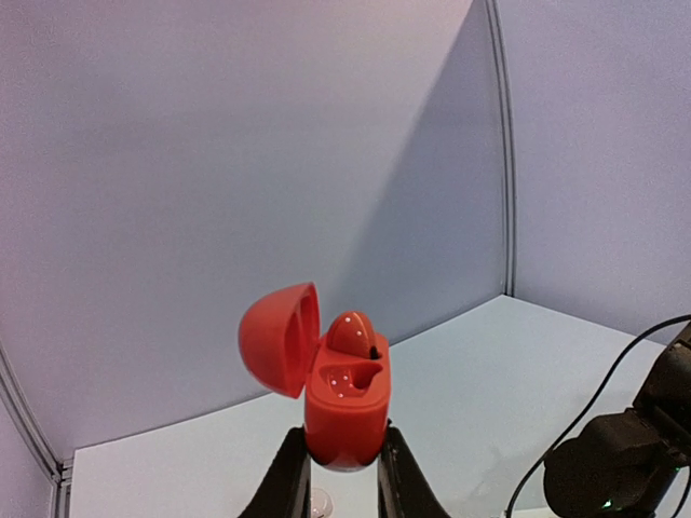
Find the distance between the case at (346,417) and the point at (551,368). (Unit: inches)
About 27.6 inches
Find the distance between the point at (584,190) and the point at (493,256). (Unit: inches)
About 12.4 inches
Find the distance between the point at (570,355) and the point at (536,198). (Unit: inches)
About 17.3 inches
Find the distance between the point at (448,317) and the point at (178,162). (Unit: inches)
About 28.3 inches
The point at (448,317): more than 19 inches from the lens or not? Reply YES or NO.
YES
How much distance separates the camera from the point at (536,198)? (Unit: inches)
About 35.0 inches
